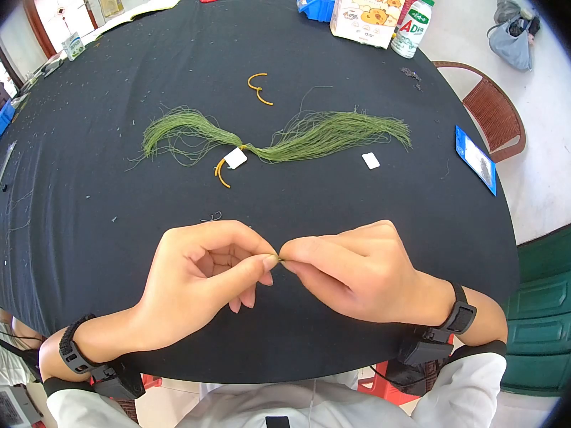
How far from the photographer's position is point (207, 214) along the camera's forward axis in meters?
0.207

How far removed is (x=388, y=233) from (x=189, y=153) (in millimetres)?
214

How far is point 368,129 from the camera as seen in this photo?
0.269 m

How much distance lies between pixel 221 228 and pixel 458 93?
128.4 centimetres

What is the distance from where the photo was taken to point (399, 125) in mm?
280

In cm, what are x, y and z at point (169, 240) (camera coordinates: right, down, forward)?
(-6.8, 1.5, 11.6)

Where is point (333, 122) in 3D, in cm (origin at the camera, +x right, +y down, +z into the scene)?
(6.3, -11.9, 26.4)

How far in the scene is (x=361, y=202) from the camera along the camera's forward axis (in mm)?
234

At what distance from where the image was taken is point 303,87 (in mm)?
285

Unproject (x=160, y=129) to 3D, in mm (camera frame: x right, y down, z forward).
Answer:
(-156, -110, 231)

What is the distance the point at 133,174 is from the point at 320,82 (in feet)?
0.966

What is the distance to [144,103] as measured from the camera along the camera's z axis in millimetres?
245

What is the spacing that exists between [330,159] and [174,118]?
20.4 centimetres

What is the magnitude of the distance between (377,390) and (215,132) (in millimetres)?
726

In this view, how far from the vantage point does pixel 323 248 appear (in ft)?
0.406

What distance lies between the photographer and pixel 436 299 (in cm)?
14.7

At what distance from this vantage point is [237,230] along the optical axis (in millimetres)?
136

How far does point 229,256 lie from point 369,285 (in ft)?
0.322
